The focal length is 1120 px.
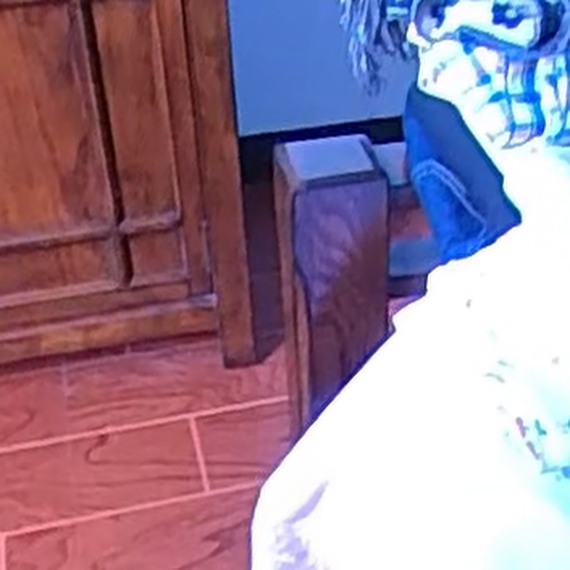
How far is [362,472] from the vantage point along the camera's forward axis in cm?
80.3

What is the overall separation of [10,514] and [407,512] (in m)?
0.74

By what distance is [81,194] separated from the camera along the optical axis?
55.73 inches

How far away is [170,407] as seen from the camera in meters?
1.51

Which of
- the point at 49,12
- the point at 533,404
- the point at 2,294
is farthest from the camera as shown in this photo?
the point at 2,294

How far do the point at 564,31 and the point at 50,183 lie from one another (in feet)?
3.30

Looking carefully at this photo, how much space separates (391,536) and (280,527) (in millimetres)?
88

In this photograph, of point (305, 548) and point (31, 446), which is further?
point (31, 446)

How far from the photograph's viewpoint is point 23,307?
1.47m

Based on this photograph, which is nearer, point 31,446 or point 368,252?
point 368,252

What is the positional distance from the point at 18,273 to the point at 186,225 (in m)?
0.22

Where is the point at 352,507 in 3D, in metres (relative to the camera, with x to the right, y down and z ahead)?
(0.050, 0.163, 0.820)

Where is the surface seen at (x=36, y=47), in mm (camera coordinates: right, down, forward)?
(-285, -274, 1325)

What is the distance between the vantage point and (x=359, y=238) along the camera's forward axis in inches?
31.24

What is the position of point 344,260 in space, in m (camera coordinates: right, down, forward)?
(0.043, -0.017, 0.801)

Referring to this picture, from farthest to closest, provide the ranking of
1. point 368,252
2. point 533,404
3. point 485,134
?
1. point 368,252
2. point 485,134
3. point 533,404

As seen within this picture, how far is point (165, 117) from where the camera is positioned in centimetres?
139.5

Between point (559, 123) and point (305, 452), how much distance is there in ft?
1.15

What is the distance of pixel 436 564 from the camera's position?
80.6 cm

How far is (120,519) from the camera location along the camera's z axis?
137.6cm

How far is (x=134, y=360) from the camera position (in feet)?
5.18

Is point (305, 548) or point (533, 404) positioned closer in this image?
point (533, 404)

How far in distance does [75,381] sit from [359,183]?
0.89 metres
